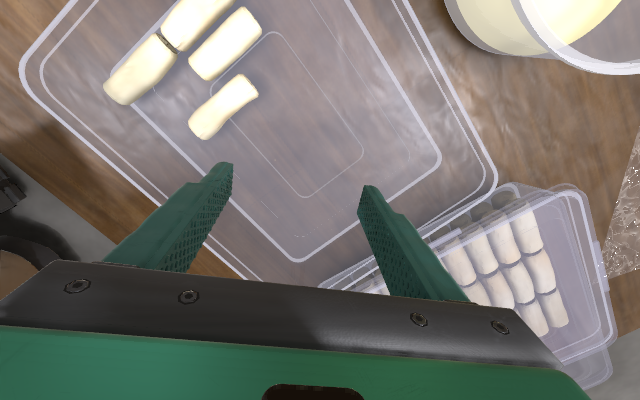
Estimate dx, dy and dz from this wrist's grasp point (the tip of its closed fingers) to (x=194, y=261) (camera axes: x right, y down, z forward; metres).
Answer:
(-0.150, 0.089, 0.168)

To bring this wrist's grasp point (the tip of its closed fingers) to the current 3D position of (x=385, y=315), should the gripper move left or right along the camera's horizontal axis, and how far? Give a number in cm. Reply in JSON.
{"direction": "right", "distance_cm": 3.3}

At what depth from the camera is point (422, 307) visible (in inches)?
3.14

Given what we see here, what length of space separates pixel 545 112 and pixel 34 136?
1.848 ft

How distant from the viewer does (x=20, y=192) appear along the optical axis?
296mm

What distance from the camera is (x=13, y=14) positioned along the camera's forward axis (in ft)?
0.843

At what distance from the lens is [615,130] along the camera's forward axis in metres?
0.341

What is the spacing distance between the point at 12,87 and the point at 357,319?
0.402 meters

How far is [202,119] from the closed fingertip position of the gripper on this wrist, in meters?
0.142

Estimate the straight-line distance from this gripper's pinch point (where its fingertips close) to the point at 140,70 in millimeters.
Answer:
192

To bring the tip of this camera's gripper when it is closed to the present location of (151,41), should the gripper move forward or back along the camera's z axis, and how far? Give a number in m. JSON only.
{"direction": "forward", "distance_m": 0.043}

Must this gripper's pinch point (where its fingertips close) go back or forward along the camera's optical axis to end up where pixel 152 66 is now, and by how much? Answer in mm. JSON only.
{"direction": "forward", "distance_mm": 51}

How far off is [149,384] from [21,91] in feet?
1.255

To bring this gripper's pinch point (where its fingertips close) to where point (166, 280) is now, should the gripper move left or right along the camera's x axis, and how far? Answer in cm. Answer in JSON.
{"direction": "left", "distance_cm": 2.2}

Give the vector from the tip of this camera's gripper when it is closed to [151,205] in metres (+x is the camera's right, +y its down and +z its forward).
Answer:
(-0.186, 0.014, 0.132)

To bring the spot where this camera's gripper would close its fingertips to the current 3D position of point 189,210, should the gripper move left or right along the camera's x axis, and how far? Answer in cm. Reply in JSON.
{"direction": "left", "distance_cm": 4.2}

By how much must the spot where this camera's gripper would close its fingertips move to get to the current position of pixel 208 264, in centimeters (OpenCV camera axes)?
(-13.3, 9.4, 17.1)

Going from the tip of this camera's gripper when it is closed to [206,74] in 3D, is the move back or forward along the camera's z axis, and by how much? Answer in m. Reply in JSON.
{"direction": "forward", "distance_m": 0.058}

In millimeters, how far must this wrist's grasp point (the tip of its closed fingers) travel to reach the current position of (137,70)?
193

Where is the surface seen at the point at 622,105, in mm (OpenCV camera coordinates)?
(351, -110, 329)
